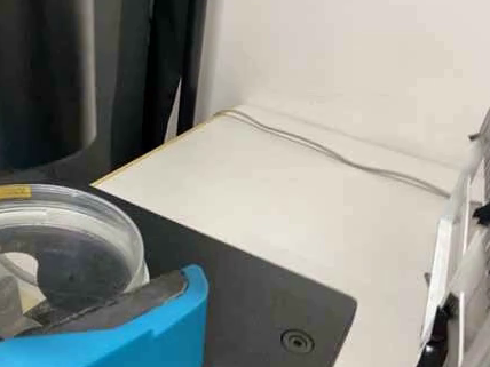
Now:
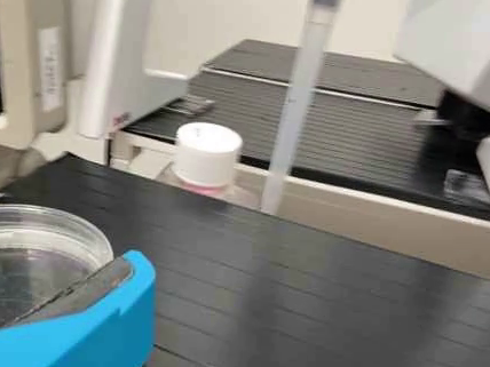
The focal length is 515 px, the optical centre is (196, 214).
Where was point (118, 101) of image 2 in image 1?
out of view
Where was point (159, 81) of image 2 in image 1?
out of view
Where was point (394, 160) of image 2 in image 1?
out of view
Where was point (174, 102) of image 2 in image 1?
out of view
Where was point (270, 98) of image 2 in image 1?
out of view
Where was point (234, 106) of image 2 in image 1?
out of view
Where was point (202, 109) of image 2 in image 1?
out of view
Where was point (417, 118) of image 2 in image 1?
out of view
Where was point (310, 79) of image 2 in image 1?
out of view
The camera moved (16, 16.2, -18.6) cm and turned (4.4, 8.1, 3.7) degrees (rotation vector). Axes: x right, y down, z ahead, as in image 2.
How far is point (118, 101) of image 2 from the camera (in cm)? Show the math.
Same point in image 1: out of view, so can't triangulate
Depth by eye ≈ 35.6 cm
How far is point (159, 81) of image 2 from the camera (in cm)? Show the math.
Same point in image 1: out of view, so can't triangulate
Depth by eye ≈ 40.4 cm
